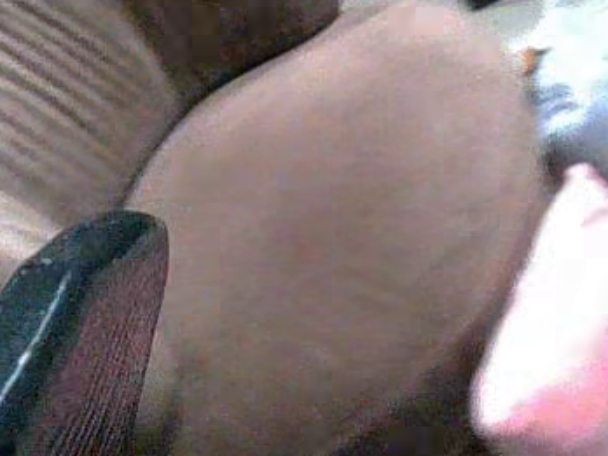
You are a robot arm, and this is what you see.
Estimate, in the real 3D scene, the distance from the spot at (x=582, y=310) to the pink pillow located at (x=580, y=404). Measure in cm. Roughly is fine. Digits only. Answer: 8
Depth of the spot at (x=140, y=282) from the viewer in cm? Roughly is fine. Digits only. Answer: 9
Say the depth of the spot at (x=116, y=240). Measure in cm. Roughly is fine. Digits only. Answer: 9
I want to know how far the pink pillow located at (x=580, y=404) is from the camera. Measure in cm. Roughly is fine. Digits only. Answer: 59
